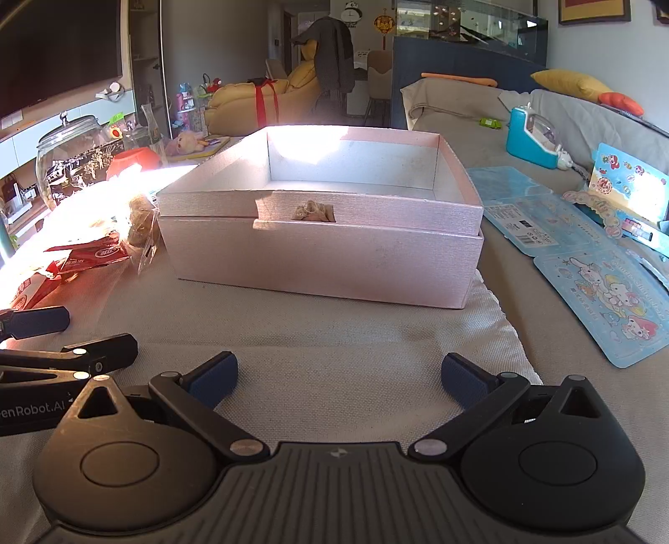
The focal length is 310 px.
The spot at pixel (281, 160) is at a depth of 32.0cm.
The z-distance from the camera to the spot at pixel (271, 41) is 373.0cm.
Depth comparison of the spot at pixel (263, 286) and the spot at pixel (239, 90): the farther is the spot at pixel (239, 90).
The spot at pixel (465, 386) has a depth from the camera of 10.4cm.
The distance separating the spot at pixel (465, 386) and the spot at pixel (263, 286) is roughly 12.9cm.
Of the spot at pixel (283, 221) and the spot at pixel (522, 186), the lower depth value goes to the spot at pixel (283, 221).
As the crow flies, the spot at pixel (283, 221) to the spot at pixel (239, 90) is 177.1cm.
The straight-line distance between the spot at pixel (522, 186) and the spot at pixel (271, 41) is 497.4cm.
